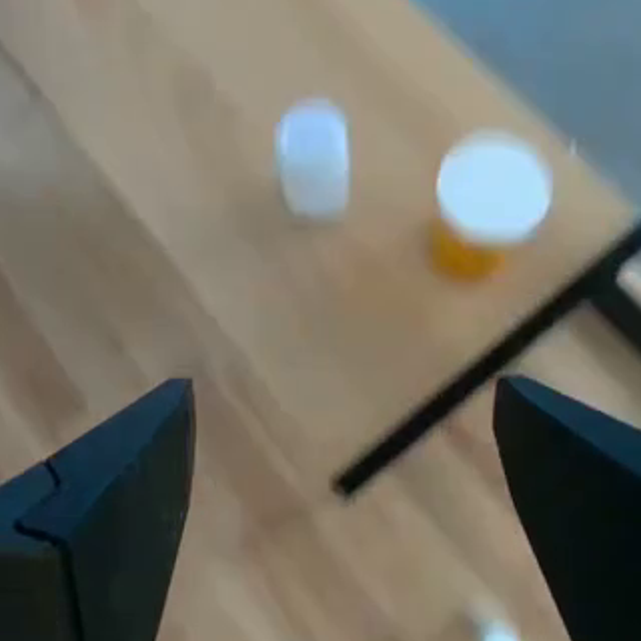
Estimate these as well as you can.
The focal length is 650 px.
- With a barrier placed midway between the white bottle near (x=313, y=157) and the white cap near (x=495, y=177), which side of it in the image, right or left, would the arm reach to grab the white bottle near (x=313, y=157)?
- Left.
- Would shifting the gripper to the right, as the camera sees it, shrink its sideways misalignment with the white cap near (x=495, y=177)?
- Yes.
